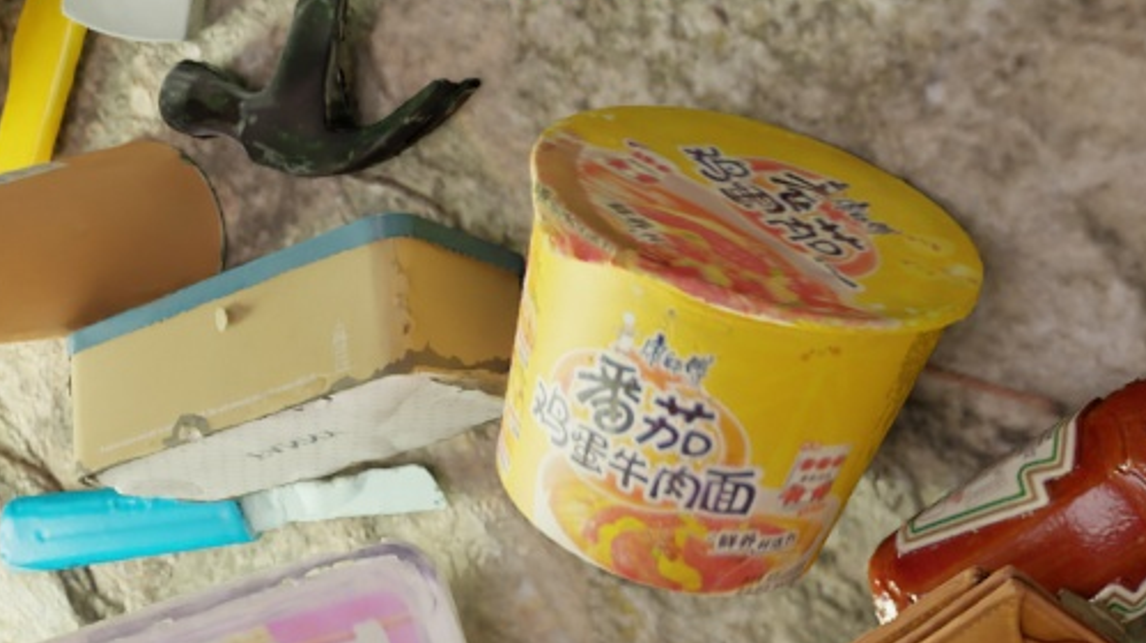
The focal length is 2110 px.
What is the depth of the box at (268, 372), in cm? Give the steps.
Edge pixels: (71, 439), (522, 289)
Physical size ≈ 17.2 cm
Size in the image = √((522 − 71)² + (439 − 289)²) = 475 px
Depth = focal length × physical size / size in the image = 2110 × 17.2 / 475 = 76.4 cm
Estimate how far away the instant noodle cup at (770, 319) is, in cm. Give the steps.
Edge pixels: (733, 115), (733, 594)
Physical size ≈ 14.9 cm
Size in the image = 594 − 115 = 479 px
Depth = focal length × physical size / size in the image = 2110 × 14.9 / 479 = 65.6 cm
